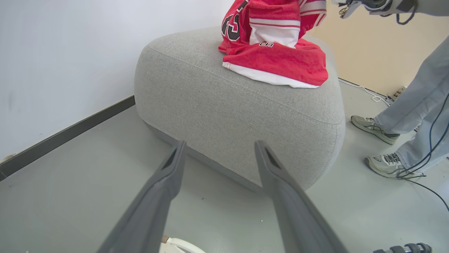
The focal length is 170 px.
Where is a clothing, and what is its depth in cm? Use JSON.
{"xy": [281, 56], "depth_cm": 33.0}
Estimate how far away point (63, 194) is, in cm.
41.1
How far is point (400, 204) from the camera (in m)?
0.617
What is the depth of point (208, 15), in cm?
89.4
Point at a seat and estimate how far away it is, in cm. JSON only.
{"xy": [227, 112], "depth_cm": 36.2}
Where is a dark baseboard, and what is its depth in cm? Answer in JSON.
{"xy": [69, 130], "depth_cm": 52.5}
